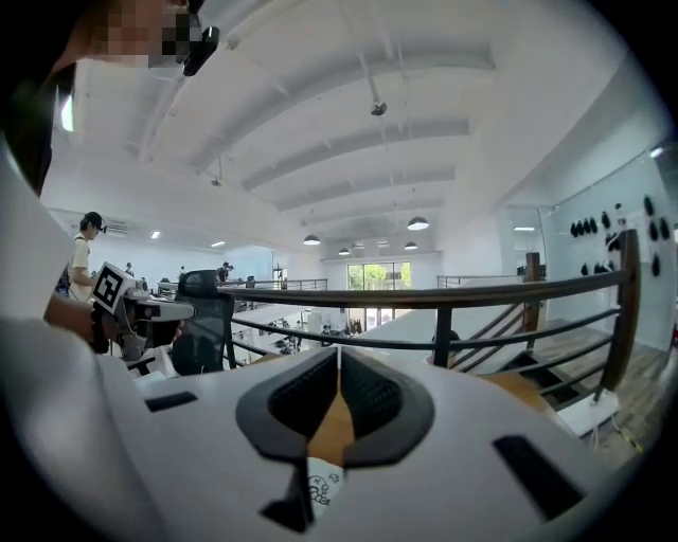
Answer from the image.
What's the distance to the point at [402, 184] from the camera position? (in m) Just the number. 4.02
So how far away from us is the point at [384, 158] in this picture? (in m) Just the number. 3.25
Depth-wise, which is further back, the point at [433, 148] or the point at [457, 178]? point at [457, 178]
Distance from the point at [457, 178] to the point at [433, 148]? (in m) Just the number. 1.19
Find the depth of the point at [476, 342]. (in m) Just the number. 0.51
Which object, the point at [293, 182] or the point at [211, 341], has more distance to the camera? point at [293, 182]
